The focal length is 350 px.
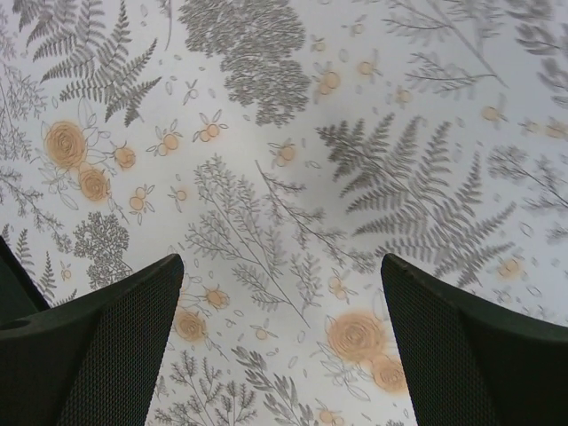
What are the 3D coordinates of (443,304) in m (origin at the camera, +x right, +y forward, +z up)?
(0.042, 0.091, -0.023)

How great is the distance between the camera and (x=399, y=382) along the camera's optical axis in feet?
0.900

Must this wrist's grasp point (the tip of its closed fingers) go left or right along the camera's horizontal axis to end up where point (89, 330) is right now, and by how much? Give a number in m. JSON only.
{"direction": "left", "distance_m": 0.043}

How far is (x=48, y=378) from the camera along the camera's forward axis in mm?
66

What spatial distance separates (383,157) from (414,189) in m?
0.031

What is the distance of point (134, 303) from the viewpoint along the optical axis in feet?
0.335

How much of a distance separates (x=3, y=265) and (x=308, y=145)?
31.2 cm

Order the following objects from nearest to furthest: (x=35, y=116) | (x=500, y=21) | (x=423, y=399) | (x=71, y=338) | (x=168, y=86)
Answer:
(x=71, y=338), (x=423, y=399), (x=500, y=21), (x=168, y=86), (x=35, y=116)

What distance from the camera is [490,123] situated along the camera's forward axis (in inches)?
9.08

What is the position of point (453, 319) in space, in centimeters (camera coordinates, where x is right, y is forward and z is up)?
(4.2, 8.5, -2.5)

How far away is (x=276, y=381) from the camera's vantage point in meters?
0.295

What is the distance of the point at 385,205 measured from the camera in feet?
0.830

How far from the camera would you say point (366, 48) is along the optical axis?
237mm

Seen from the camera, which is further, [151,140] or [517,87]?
[151,140]

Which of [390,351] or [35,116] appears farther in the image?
[35,116]

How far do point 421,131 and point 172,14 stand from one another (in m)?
0.202

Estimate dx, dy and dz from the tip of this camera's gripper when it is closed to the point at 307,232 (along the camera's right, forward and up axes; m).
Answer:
(0.019, 0.118, 0.007)

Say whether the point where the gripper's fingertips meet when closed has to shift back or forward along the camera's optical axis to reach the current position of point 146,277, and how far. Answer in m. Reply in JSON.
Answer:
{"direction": "back", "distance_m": 0.036}

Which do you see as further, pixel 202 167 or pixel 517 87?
pixel 202 167

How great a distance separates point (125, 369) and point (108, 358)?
0.011 metres

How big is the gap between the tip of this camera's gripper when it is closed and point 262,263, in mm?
132

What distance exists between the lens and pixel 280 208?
0.268m

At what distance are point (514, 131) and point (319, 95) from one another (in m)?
0.133

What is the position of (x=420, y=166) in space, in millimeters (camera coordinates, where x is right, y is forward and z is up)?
(95, 244, 35)

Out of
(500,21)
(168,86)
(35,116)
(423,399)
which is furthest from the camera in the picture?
(35,116)

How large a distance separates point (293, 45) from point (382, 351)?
23.9cm

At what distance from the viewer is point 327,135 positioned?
25.2 cm
